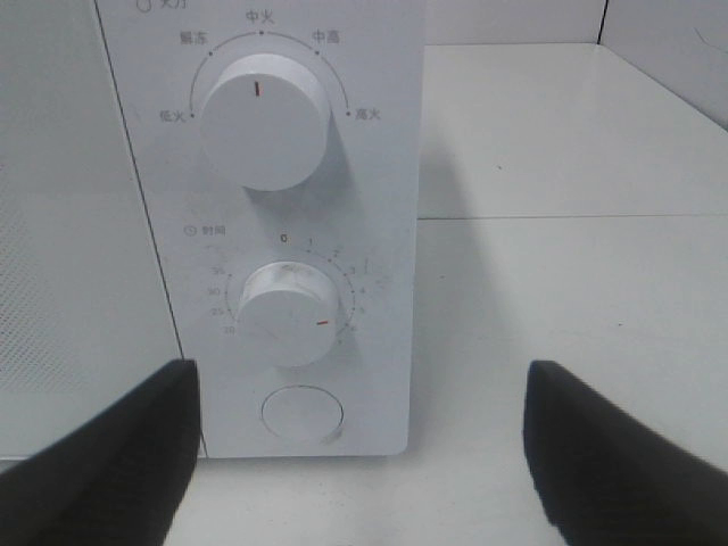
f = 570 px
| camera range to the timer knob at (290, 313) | 199 millimeters. |
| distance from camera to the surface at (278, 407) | 248 millimeters. |
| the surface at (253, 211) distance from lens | 196 millimeters. |
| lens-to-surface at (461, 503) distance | 264 millimeters. |
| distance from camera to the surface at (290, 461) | 284 millimeters. |
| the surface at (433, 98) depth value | 771 millimeters. |
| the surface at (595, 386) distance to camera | 325 millimeters. |
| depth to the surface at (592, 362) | 342 millimeters. |
